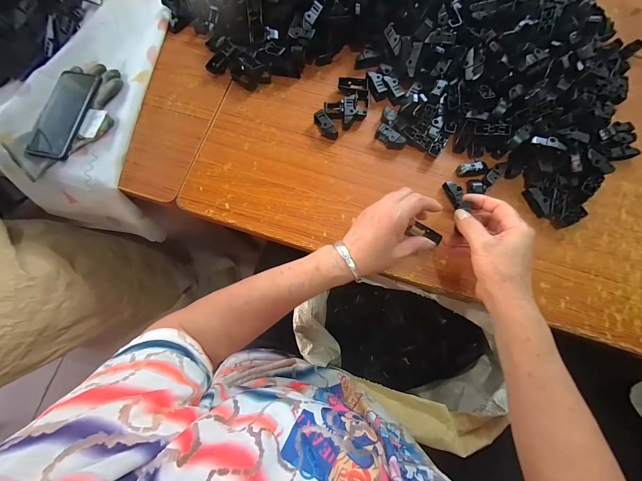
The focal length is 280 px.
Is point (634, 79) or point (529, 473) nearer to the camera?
point (529, 473)

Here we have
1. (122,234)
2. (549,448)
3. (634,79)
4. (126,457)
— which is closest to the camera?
(126,457)

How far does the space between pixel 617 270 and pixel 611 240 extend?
43mm

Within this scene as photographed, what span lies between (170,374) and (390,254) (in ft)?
0.841

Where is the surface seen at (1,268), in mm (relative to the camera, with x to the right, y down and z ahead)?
(-504, 43, 446)

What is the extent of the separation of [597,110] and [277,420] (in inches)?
24.83

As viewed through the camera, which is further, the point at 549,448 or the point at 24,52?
the point at 24,52

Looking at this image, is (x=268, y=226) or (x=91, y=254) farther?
(x=91, y=254)

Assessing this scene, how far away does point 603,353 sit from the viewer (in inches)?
20.14

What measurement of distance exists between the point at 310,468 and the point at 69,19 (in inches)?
31.06

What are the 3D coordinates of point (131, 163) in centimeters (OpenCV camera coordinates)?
(-31.1, -12.7, 46.3)

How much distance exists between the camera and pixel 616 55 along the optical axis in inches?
17.89

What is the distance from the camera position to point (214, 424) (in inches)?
9.02

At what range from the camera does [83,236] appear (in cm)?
62.0

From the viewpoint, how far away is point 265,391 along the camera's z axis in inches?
11.26

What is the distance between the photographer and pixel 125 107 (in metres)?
0.476

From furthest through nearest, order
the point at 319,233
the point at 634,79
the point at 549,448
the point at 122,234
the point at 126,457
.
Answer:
the point at 122,234 > the point at 634,79 > the point at 319,233 > the point at 549,448 > the point at 126,457

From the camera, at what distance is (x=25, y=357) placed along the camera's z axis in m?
0.475

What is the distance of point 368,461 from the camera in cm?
24.3

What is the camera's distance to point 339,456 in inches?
9.57

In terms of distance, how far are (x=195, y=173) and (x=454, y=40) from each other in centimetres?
45.7

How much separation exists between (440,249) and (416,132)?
19.2 cm

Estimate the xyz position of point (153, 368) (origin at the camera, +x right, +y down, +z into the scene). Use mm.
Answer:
(-145, 111, 245)
